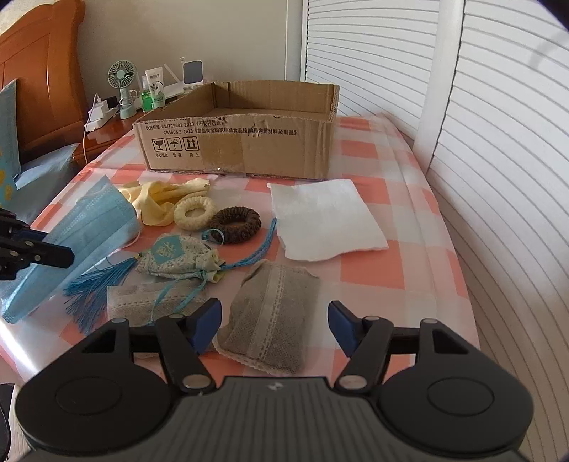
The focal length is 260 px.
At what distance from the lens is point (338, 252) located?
0.727 ft

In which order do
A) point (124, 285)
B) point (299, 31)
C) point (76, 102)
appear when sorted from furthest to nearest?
point (299, 31) > point (76, 102) > point (124, 285)

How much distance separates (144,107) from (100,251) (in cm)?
76.2

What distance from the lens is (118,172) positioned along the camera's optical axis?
1.149ft

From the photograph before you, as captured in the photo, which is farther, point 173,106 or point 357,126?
point 357,126

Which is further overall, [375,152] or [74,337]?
[375,152]

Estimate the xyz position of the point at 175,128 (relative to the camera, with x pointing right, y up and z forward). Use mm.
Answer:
(-121, 139, 284)

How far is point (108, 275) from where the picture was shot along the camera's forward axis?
0.688ft

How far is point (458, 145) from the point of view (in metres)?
0.303

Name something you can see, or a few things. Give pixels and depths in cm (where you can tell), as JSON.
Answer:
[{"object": "table", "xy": [373, 277], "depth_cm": 20.7}, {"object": "grey lace sachet", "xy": [274, 313]}]

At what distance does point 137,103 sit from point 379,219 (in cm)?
91.2

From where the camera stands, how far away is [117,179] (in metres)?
0.338

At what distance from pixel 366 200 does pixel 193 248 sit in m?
0.190

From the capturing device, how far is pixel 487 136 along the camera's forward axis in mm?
244

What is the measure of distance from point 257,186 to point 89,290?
0.216 m

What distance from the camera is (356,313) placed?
18.5cm

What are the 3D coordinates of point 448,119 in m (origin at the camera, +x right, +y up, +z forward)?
(0.263, 0.188, 0.306)

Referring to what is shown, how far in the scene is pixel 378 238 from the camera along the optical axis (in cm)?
22.9
